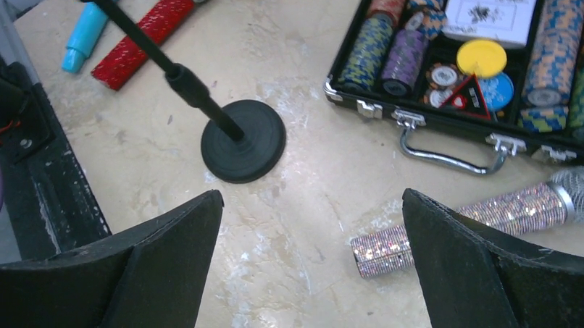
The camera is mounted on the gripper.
> Lateral offset direction of the silver microphone seen at (570, 199) relative to the TCP: left or right?
right
> what's the forward distance to the silver microphone seen at (570, 199) from the fingertips along the gripper's pointing direction
Report lengths in millimetres.
around 73 millimeters
